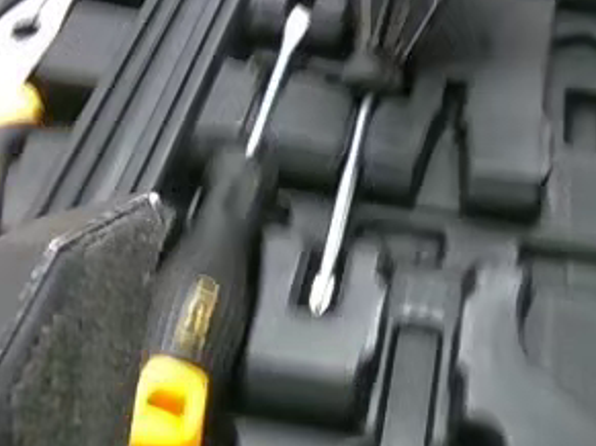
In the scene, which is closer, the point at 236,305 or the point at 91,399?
the point at 91,399

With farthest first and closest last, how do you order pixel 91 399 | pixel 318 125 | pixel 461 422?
pixel 318 125
pixel 461 422
pixel 91 399

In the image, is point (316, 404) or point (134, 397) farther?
point (316, 404)

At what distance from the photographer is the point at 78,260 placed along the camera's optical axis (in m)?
0.077

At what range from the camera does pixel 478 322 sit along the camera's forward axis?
181 mm

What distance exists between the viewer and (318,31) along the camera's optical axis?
25.3 cm

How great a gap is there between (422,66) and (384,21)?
1.9 centimetres

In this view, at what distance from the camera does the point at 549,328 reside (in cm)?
19.0

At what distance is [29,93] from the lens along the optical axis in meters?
0.228

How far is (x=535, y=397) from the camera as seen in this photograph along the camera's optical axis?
16.7cm

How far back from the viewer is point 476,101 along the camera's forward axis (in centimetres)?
22.6

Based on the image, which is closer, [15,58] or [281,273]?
[281,273]

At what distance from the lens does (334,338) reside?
0.591 ft

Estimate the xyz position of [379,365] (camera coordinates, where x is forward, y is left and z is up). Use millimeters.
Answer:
(185, -19, -33)

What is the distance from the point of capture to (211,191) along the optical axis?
0.703 feet

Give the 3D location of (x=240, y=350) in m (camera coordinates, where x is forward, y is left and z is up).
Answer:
(0.184, 0.013, -0.029)

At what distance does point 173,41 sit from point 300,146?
0.164ft

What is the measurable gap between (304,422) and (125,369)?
0.302 feet

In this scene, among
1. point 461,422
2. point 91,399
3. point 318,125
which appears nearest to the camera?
point 91,399

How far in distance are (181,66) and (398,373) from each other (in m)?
0.105

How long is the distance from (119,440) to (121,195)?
0.396 feet

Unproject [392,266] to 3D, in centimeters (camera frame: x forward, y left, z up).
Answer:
(20.1, -2.4, -1.1)

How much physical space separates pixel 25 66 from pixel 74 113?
1.7 centimetres
